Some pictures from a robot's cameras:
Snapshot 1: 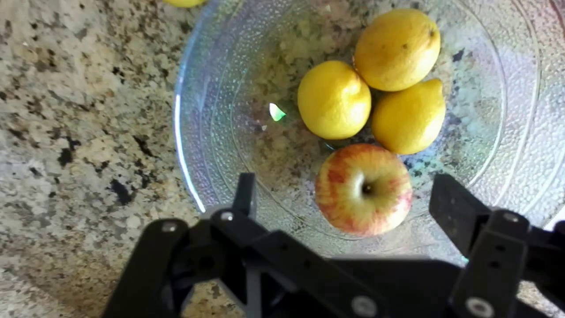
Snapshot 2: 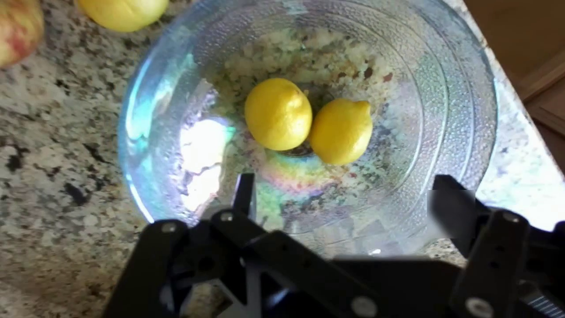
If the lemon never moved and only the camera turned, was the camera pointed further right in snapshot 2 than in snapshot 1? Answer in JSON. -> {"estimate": "yes"}
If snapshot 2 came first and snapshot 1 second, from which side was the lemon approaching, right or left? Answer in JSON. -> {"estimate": "left"}
